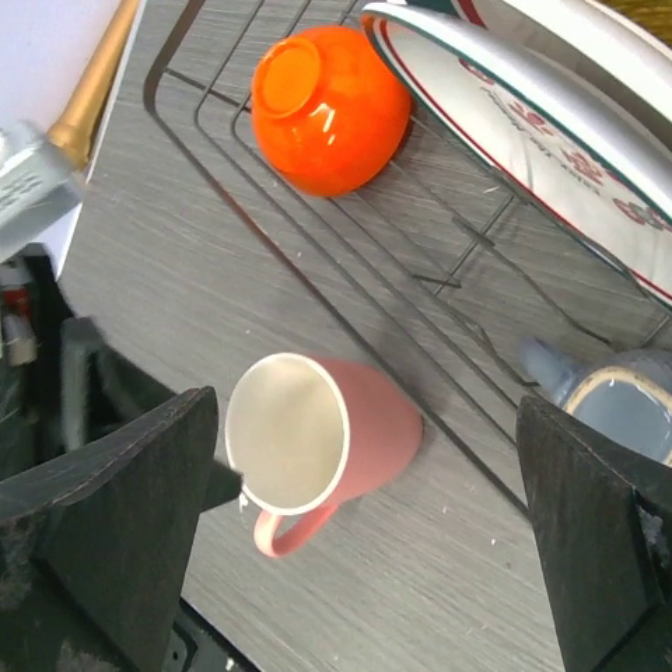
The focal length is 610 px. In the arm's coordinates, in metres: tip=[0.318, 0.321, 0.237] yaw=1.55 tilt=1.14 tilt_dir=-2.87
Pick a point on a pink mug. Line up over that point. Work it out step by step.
Pink mug: at (324, 426)
Going straight down, the gripper lands at: (581, 428)
Offset right in the picture ≈ -0.143 m
Offset up in the picture ≈ 0.003 m
Picture right, in the arm's axes = (cos(yaw), sin(yaw)) = (cos(1.55), sin(1.55)) = (0.021, 1.000)
Picture up, in the arm's axes = (-sin(yaw), cos(yaw)) = (-1.000, 0.021)
Move = offset right × picture right + offset up × picture up = -0.143 × (0.021, 1.000) + 0.003 × (-1.000, 0.021) = (-0.006, -0.143) m
New position = tip + move = (0.318, 0.321) + (-0.006, -0.143) = (0.312, 0.178) m
Distance to move = √((-0.006)² + (-0.143)²) = 0.143 m
Lined up to begin with (within 0.02 m)? 0.143 ≥ 0.02, so no
